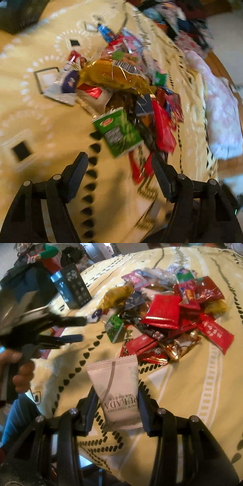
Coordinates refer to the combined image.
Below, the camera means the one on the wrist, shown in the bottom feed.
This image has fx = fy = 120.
Q: Is it the case that the green pack at pixel (114, 328) is closer to the camera than the spot at (55, 425)? (Y/N)
A: N.
Q: Distance of the gold bag at pixel (117, 296) from the lens?
A: 23.6 cm.
Q: Check: the pale pink packet at pixel (117, 392) nearer than 22 cm to camera? (Y/N)
A: Y.
Q: What depth would a depth sensor at the camera report for the spot at (121, 431)?
A: 13.2 cm.
